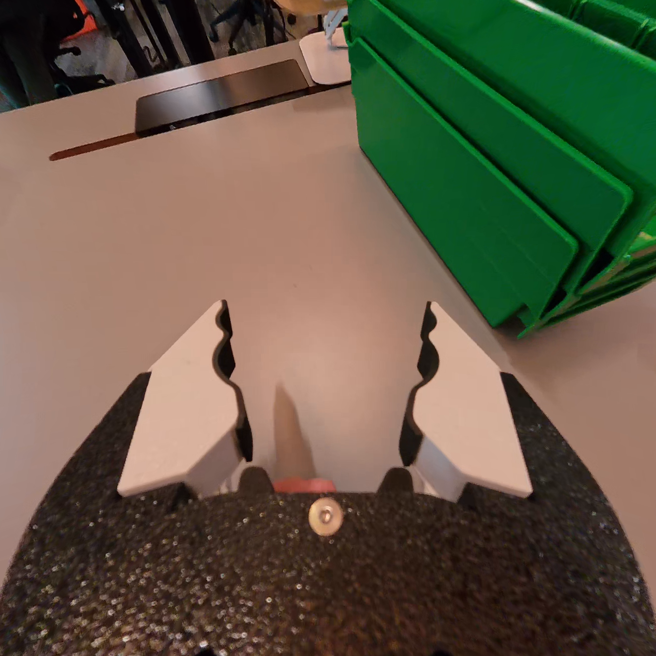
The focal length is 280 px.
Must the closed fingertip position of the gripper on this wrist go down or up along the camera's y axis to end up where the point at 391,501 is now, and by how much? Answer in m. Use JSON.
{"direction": "down", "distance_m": 0.047}

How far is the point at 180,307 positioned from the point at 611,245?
288mm

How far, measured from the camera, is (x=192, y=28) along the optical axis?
0.57m

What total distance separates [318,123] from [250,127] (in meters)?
0.09

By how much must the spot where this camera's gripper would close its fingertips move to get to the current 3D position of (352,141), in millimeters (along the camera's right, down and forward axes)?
(29, -211, 181)

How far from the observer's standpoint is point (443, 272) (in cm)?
24.3

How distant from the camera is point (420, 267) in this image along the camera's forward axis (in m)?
0.25

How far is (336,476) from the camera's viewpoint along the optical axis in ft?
0.60

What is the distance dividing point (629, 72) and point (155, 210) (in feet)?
1.22

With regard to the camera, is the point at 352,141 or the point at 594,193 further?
the point at 352,141

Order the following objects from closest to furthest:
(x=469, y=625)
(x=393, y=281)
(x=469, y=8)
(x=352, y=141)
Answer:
(x=469, y=625) → (x=469, y=8) → (x=393, y=281) → (x=352, y=141)

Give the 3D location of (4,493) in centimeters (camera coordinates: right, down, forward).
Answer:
(-23.0, 11.8, 19.5)

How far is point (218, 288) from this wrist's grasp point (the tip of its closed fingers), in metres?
0.15

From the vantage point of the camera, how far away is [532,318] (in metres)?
0.18

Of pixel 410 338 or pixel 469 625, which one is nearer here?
pixel 469 625

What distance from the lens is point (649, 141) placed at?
0.295 ft

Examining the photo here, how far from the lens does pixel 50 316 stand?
261 millimetres

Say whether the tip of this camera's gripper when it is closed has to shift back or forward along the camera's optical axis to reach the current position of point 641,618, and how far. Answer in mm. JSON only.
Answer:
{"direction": "back", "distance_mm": 110}

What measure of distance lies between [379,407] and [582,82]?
18.6 cm

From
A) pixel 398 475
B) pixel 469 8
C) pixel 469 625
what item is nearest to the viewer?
pixel 469 625

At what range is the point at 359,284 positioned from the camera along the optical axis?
246 millimetres

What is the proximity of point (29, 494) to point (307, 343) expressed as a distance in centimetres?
22.2

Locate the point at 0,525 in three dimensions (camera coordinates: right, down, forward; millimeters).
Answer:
(-222, 134, 186)

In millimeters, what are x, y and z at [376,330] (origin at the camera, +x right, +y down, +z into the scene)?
(40, 2, 225)

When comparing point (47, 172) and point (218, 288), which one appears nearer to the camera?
point (218, 288)

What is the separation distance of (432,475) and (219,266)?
25.9 cm

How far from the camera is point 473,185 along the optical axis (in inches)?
6.59
